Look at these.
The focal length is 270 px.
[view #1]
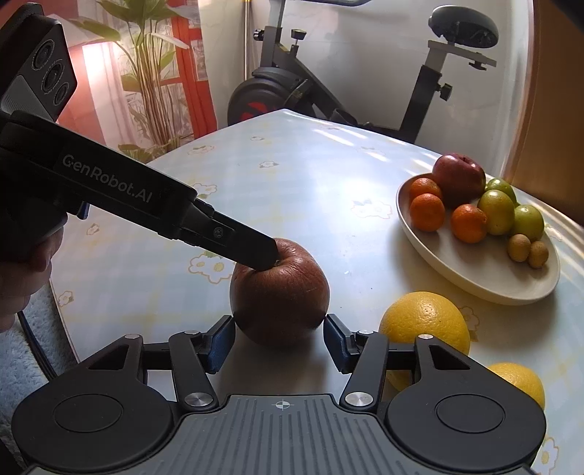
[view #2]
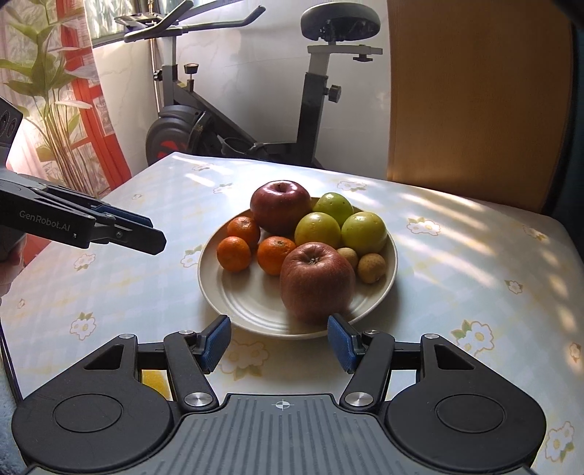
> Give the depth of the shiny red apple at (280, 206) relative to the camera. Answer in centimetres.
28.5 cm.
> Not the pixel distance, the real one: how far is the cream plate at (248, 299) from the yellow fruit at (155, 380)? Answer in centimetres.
11.6 cm.
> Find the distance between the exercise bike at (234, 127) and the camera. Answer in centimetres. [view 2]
87.9 cm.
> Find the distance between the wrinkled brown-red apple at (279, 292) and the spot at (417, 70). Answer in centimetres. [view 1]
110.8 cm.
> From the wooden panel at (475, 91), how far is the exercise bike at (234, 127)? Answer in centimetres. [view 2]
78.5 cm.
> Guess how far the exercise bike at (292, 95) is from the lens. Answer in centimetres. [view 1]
85.1 cm.
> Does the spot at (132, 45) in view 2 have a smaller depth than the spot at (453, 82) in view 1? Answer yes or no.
No.
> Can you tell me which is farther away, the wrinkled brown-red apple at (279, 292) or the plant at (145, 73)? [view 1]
The plant.
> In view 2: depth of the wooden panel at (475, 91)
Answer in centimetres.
26.9 cm.
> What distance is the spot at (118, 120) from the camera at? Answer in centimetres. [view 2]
101.8 cm.
